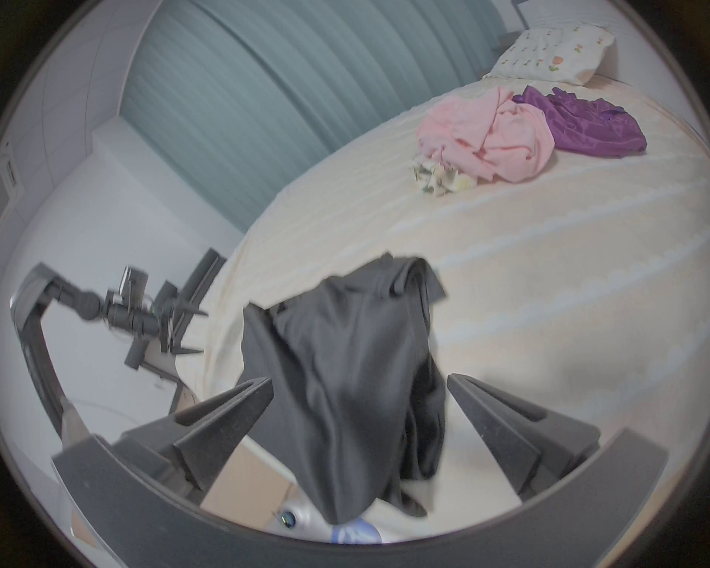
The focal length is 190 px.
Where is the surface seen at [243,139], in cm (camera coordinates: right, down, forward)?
(-103.3, -134.5, 136.5)

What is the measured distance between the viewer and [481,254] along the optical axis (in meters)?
0.17

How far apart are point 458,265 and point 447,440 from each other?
15.2 centimetres

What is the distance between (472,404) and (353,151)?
3.252ft

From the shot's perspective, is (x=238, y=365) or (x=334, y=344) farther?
(x=238, y=365)

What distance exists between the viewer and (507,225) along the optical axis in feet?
0.53

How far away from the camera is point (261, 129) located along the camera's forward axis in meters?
1.28

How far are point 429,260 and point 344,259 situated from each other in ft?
0.45

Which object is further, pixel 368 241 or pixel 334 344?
pixel 368 241

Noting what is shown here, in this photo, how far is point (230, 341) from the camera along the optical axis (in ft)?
1.25

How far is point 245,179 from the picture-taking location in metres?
1.73

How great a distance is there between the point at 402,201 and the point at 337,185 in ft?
1.12

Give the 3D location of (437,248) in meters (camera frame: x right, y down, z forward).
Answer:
(0.093, -0.040, 0.203)

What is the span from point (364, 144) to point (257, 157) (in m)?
1.34

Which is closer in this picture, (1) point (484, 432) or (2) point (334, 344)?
(1) point (484, 432)

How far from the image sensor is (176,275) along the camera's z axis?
172.7 centimetres

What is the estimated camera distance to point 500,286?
0.14 meters

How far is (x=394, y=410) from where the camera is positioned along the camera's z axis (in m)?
0.12

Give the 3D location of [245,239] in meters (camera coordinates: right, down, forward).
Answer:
(-0.639, -0.263, 1.021)

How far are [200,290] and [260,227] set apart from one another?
1.63 metres

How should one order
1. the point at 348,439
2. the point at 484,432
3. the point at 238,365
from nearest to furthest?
the point at 484,432
the point at 348,439
the point at 238,365

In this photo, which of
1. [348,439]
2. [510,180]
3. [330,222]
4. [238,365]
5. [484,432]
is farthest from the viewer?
[330,222]

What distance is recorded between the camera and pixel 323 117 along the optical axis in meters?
1.18
